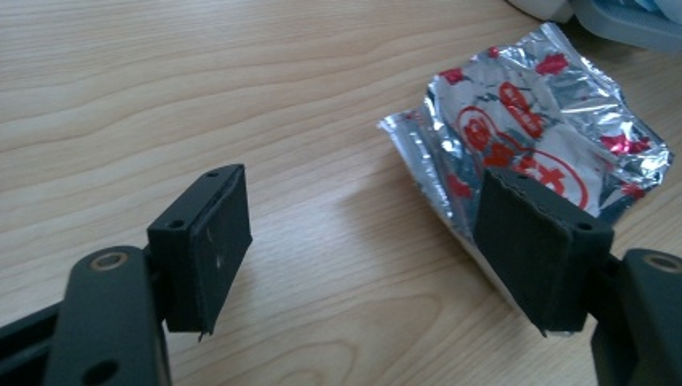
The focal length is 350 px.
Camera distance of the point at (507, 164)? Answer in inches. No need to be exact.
7
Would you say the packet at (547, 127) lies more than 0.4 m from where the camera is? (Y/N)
N.
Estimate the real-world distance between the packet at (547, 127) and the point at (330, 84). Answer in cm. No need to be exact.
11
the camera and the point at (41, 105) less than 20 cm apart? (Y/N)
Y.
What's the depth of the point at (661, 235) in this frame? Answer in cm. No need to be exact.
17
